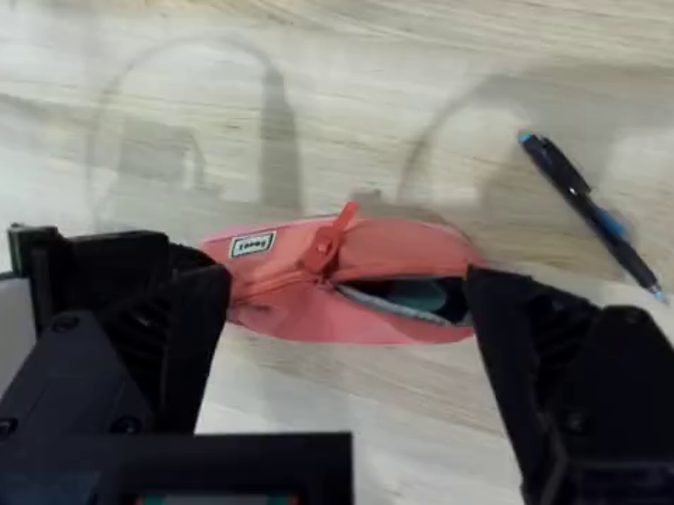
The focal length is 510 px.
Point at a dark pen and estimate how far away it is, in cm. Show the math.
Position in the image: (542, 152)
Endpoints: (527, 134), (666, 296)
Span in pixels = √((666 − 527)² + (296 − 134)²) = 213 px
Real span ≈ 14.4 cm
Distance from the camera = focal length × real span / span in pixels = 510 × 14.4 / 213 = 34.5 cm
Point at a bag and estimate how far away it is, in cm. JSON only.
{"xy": [346, 278], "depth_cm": 31.0}
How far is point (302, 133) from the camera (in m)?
0.393
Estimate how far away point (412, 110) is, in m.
0.369
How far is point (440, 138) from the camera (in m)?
0.367
